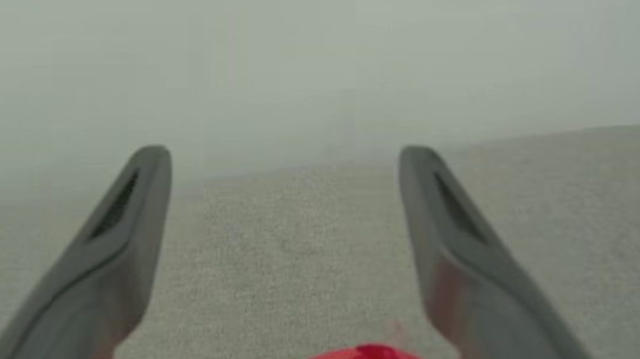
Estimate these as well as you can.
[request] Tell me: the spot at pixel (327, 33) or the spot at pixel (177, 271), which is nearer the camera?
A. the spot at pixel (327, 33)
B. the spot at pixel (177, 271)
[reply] B
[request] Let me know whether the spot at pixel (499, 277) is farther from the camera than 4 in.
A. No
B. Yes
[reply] A
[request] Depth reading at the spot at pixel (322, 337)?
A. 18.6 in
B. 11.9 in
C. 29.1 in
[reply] B
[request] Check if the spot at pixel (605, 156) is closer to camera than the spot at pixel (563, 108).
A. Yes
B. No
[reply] A
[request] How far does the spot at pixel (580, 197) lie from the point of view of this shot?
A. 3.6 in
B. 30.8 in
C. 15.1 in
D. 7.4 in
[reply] C
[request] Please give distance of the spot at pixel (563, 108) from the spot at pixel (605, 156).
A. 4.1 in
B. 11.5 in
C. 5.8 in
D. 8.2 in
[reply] D
